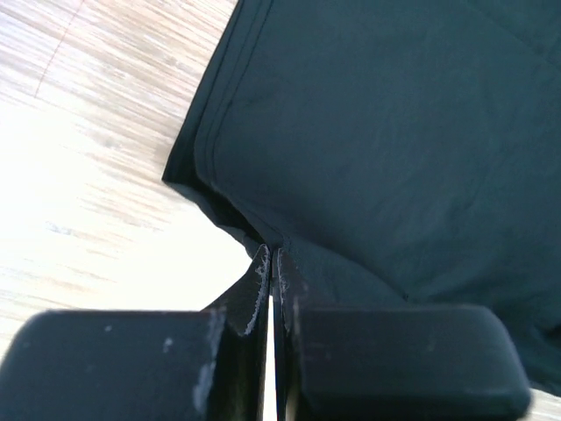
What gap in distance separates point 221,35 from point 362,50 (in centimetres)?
11.0

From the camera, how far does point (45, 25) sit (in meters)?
0.209

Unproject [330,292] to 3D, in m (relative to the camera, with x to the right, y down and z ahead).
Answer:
(0.043, 0.071, 0.305)

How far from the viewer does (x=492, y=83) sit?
1.014ft

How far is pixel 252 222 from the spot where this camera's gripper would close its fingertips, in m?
0.122

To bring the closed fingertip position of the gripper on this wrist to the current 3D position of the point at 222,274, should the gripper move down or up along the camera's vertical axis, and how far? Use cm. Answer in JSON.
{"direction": "down", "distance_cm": 3.2}

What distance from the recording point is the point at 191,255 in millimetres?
269

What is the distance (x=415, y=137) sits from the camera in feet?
0.981

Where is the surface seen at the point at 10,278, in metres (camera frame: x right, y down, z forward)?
(-0.188, 0.046, 0.237)

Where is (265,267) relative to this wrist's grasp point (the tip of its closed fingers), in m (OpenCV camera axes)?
(-0.002, 0.000, -0.034)

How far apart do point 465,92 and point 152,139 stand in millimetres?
267

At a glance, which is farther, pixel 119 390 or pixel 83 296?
pixel 83 296

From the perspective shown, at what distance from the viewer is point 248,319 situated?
0.073 metres

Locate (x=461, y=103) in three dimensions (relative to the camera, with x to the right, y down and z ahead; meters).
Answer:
(0.161, -0.098, 0.305)

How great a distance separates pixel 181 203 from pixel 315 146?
0.370 feet

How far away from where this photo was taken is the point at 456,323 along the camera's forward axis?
0.111 ft

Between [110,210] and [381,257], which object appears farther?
[381,257]

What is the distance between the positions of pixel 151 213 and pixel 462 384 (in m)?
0.250

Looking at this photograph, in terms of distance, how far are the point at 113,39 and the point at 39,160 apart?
0.093 m

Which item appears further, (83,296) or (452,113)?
(452,113)

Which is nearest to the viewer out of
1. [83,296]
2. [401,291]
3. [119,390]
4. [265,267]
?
[119,390]

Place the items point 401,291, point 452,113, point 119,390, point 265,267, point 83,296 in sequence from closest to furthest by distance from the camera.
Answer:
point 119,390 < point 265,267 < point 83,296 < point 452,113 < point 401,291

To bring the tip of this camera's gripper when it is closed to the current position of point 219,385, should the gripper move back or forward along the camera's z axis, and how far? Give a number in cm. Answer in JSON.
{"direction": "back", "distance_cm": 11.3}

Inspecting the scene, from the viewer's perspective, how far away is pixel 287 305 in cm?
8.3

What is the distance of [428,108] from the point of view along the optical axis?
296mm

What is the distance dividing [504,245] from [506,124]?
0.123 m

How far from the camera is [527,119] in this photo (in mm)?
330
